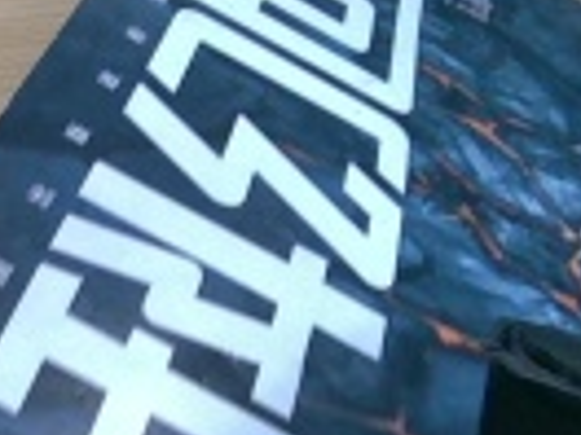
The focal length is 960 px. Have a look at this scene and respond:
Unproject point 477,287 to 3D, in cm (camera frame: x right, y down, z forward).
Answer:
(2.2, 0.9, 12.5)

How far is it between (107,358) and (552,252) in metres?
0.090

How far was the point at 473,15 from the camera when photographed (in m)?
0.206

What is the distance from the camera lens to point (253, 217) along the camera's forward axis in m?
0.106

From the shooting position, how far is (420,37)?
0.610 feet

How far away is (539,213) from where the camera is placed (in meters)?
0.164

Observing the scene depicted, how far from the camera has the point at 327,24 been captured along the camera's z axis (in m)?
0.170

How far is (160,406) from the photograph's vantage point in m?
0.081

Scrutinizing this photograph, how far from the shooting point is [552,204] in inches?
6.62

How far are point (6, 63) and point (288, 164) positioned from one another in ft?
0.350

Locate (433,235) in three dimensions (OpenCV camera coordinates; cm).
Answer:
(1.7, 0.3, 13.0)

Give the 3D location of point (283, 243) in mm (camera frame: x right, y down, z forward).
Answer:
(-1, 3, 106)

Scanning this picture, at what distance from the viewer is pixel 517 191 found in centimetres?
16.5

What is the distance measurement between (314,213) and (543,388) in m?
0.036

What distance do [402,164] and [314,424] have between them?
66mm

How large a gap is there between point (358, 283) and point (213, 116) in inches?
1.12

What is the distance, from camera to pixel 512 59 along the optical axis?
201 mm
